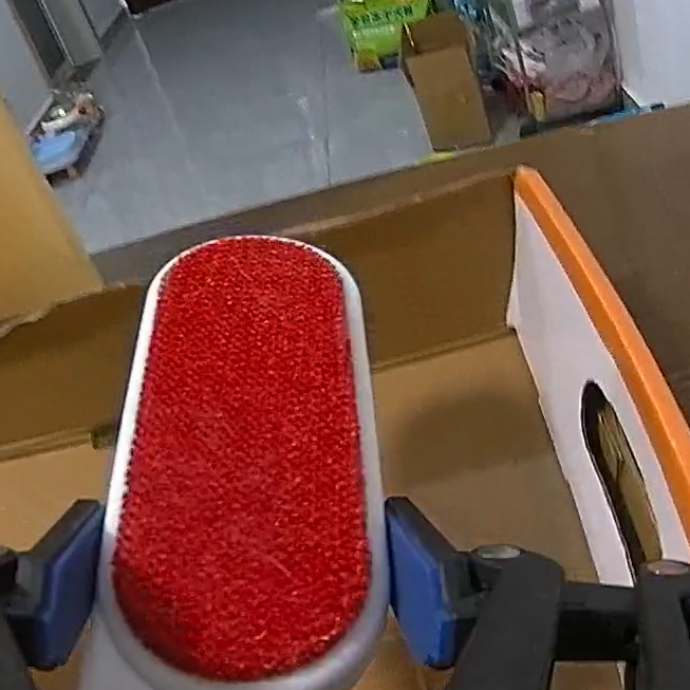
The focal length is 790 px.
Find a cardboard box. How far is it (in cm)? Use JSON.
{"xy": [437, 67], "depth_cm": 181.0}
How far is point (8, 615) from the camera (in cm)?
9.0
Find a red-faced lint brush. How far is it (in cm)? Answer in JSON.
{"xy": [243, 558], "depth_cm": 12.1}
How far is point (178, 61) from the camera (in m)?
3.464
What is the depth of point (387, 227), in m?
0.264
